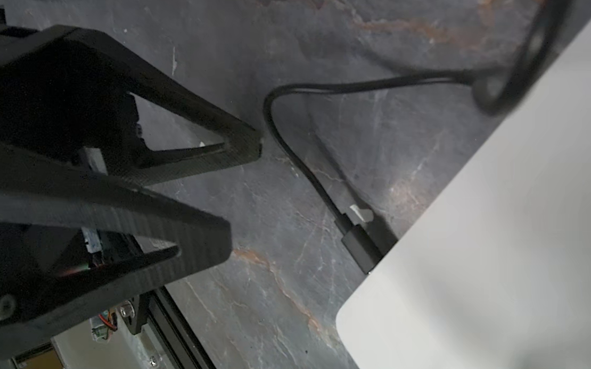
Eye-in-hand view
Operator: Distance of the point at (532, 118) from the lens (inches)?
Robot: 3.1
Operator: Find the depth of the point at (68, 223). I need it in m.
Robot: 0.109
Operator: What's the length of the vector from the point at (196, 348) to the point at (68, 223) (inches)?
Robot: 8.0
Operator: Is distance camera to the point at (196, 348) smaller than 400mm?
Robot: yes
